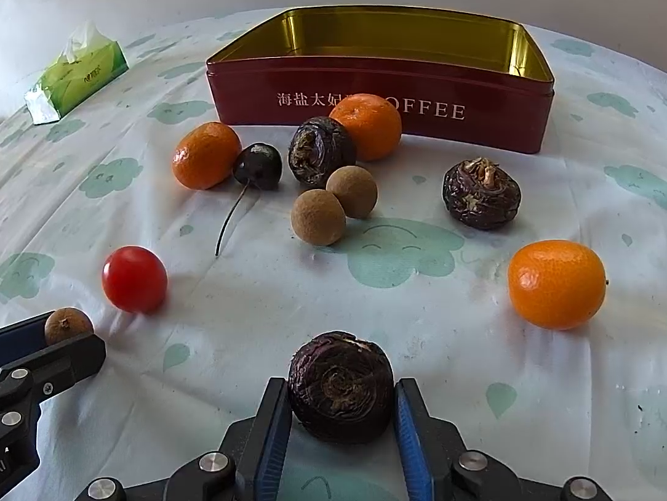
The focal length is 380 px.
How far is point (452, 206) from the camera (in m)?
0.172
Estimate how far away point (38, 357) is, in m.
0.109
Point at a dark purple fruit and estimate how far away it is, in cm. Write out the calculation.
Position in the image: (320, 148)
Endpoints: (292, 171), (346, 130)
Size in the image = sqrt((346 - 292)^2 + (171 - 130)^2) = 68 px
Physical size ≈ 3.4 cm
Distance from the camera = focal length * physical size / size in the image = 380 * 3.4 / 68 = 19.0 cm
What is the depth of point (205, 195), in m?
0.204
